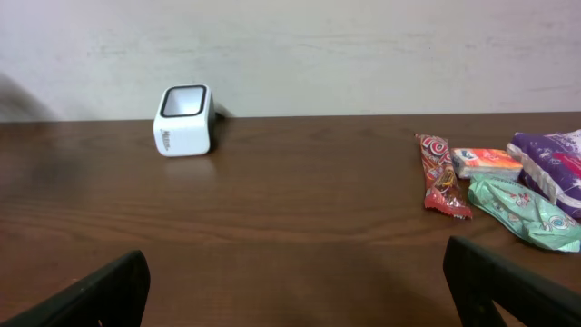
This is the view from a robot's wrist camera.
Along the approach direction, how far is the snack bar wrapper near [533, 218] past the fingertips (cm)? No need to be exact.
17 centimeters
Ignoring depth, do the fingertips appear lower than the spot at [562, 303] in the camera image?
No
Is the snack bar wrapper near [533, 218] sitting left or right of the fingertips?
Right
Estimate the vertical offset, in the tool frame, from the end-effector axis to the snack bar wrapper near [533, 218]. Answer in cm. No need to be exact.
10 centimeters down
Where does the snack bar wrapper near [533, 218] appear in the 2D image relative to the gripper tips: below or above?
Above
